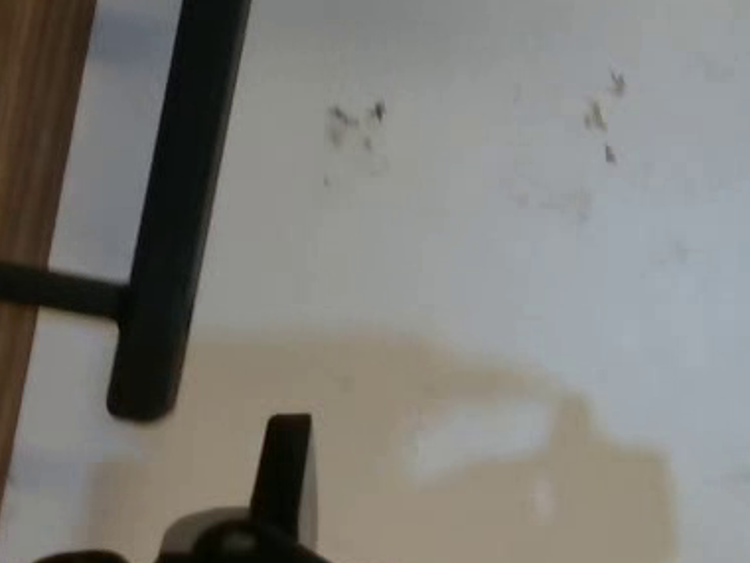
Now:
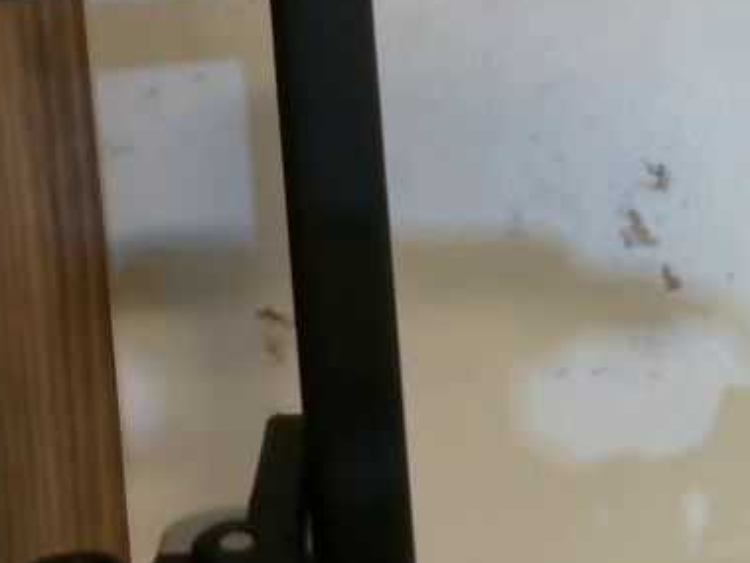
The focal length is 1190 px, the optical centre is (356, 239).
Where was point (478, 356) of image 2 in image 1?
[469, 175]
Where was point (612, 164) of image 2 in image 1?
[591, 70]
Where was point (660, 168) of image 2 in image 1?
[620, 78]
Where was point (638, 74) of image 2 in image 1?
[623, 15]
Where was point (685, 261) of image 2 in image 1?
[625, 147]
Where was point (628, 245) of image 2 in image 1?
[587, 126]
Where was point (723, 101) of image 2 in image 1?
[674, 47]
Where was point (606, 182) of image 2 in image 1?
[584, 81]
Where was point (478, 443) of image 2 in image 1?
[454, 233]
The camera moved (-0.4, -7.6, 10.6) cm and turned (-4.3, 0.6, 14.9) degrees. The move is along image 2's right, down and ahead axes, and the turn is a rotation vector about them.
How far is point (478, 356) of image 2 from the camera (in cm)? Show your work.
In image 1: (469, 175)
Lens distortion: small
With the camera's turn undone = (469, 175) rotated by (4.3, -0.6, -14.9) degrees = (425, 60)
Disparity in y = 60 - 356 = -296 px
Pixels from centre = 60 - 239 = -179 px
Depth = (focal length * move down - pixels from centre * move ahead) / disparity = (1190 * (-7.6) - (-179) * 10.6) / (-296) = (-9044 - (-1897.4)) / (-296) = -7146.6 / (-296) = 24.1 cm
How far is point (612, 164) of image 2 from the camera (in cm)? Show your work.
In image 1: (591, 70)
Lens distortion: small
With the camera's turn undone = (591, 70) rotated by (4.3, -0.6, -14.9) degrees = (518, -75)
Disparity in y = -75 - 164 = -239 px
Pixels from centre = -75 - 239 = -314 px
Depth = (focal length * move down - pixels from centre * move ahead) / disparity = (1190 * (-7.6) - (-314) * 10.6) / (-239) = (-9044 - (-3328.4)) / (-239) = -5715.6 / (-239) = 23.9 cm
